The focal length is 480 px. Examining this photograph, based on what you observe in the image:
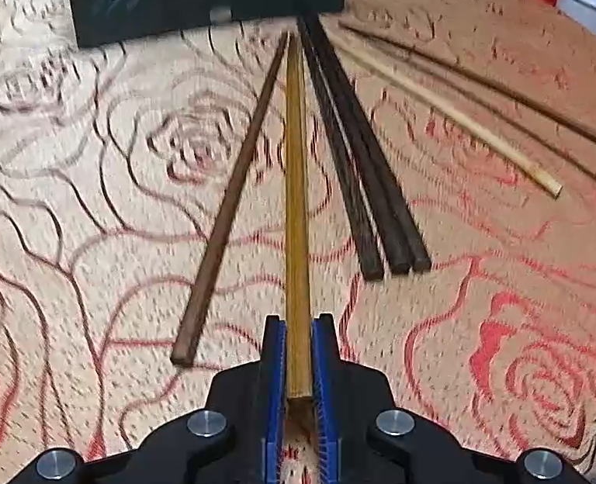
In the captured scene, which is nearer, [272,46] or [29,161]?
[29,161]

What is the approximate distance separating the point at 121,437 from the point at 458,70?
0.973ft

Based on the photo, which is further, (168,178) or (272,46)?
(272,46)

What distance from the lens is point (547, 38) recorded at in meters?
0.377

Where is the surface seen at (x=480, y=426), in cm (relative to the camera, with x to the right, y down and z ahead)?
(5.9, 6.0, 13.8)

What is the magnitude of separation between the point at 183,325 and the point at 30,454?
0.069m

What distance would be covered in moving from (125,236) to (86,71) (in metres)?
0.151

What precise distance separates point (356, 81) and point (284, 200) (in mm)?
116

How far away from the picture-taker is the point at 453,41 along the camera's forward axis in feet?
1.115

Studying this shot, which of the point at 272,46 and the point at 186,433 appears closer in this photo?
the point at 186,433

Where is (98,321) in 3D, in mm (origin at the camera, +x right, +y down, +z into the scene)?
(-69, 28, 156)

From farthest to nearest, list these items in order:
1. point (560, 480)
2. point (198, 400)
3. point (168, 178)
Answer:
point (168, 178), point (198, 400), point (560, 480)

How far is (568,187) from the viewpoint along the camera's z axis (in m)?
0.227

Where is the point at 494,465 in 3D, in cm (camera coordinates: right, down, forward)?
(3.6, 4.1, 7.5)

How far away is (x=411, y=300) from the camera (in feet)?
0.567

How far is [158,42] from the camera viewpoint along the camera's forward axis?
0.987 ft

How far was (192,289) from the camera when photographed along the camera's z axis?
16.9 centimetres

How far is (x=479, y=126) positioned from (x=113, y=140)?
0.651 ft

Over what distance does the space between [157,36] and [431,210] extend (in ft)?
0.751

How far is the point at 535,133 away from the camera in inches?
10.20

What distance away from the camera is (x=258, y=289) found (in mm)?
172

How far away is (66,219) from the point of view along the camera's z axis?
0.186 meters

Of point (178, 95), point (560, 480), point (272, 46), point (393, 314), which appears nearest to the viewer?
point (560, 480)
